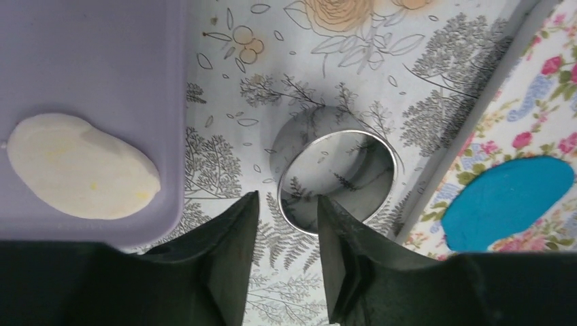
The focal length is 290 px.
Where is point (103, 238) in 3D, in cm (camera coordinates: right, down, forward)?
(-11.2, 4.4, 17.4)

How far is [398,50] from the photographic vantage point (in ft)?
0.527

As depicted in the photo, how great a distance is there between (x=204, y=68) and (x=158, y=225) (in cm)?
9.9

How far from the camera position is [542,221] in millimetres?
284

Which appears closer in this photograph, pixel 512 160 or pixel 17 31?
pixel 17 31

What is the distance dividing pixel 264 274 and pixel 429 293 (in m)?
0.218

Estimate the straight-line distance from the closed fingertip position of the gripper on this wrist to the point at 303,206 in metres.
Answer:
0.054

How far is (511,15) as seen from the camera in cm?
16.4

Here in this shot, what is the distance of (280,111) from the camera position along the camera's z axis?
165 millimetres

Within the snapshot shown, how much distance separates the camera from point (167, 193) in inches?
6.67

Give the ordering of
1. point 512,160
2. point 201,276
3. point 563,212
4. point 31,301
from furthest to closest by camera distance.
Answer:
point 563,212, point 512,160, point 201,276, point 31,301

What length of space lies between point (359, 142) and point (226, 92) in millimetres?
89

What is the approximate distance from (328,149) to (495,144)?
0.421 feet

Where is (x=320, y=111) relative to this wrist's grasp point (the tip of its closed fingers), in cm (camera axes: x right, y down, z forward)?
(2.0, -5.0, 1.9)

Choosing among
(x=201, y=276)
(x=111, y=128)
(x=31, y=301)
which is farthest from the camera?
(x=111, y=128)

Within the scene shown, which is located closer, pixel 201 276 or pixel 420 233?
pixel 201 276

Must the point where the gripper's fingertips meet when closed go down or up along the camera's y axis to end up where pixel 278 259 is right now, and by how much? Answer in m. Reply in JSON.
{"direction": "down", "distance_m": 0.056}

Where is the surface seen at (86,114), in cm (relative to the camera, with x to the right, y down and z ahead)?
(-9.7, -2.5, 13.8)

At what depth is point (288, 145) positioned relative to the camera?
0.159m

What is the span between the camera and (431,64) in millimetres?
169

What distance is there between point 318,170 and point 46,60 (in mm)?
149

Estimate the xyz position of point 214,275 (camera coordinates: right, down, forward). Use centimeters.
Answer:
(-1.8, 2.6, 6.8)

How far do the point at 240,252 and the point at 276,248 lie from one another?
0.129 metres

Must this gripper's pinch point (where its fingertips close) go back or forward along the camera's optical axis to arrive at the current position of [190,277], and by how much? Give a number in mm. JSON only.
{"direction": "back", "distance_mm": 96}

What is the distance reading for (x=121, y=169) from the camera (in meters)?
0.154

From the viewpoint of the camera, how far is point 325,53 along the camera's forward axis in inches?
6.02

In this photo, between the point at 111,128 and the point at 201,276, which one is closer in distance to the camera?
the point at 201,276
